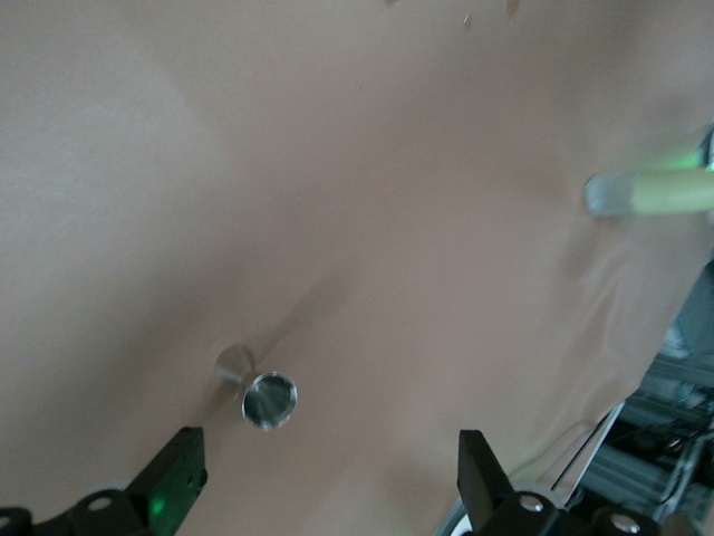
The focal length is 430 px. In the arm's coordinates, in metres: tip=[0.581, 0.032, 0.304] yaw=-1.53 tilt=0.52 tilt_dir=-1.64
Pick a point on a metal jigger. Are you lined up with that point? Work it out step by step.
Metal jigger: at (269, 393)
Where the gripper would land: (196, 299)
Offset right in the image ≈ 0.039 m
Offset up in the image ≈ -0.070 m
Image right, in the arm's axes = (cos(yaw), sin(yaw)) = (cos(-1.53), sin(-1.53)) = (0.041, -0.999)
Image up, in the arm's axes = (-sin(yaw), cos(yaw)) = (0.999, 0.041)
Move = offset right × image right + offset up × image up = 0.039 × (0.041, -0.999) + (-0.070) × (0.999, 0.041) = (-0.068, -0.042) m
Goal = tip + move = (0.581, 0.032) + (-0.068, -0.042) = (0.513, -0.010) m
Length of the move = √((-0.068)² + (-0.042)²) = 0.080 m
Lined up (within 0.02 m)? 0.080 ≥ 0.02, so no
